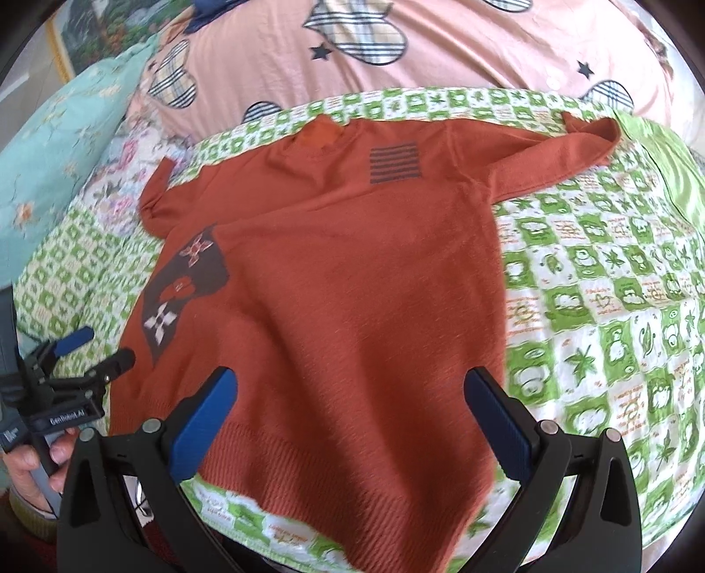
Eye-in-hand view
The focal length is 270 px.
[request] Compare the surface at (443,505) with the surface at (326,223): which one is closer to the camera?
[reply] The surface at (443,505).
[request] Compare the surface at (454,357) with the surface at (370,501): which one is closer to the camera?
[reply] The surface at (370,501).
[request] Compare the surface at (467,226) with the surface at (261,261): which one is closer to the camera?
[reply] The surface at (467,226).
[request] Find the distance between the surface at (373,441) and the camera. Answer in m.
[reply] 0.143m.
